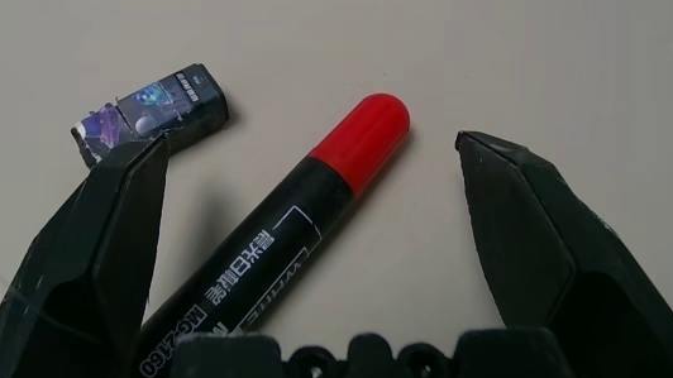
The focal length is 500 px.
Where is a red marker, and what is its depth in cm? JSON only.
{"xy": [282, 228], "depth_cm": 11.4}
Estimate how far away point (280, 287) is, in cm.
11.4
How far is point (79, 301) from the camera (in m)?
0.072
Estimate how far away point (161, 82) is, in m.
0.145
